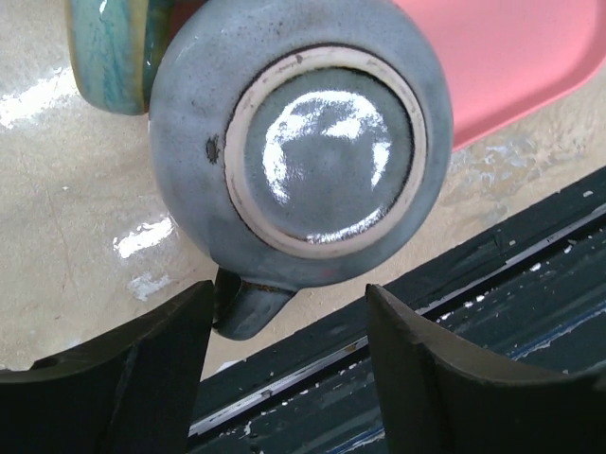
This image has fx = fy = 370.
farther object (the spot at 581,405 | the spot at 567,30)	the spot at 567,30
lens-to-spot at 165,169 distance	9.7 centimeters
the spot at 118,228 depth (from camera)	17.6 centimeters
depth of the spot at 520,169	21.0 centimeters
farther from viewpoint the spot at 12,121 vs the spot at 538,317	the spot at 538,317
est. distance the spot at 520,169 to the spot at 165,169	19.6 centimeters
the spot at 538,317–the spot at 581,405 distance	24.9 centimeters
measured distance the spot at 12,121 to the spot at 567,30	26.0 centimeters
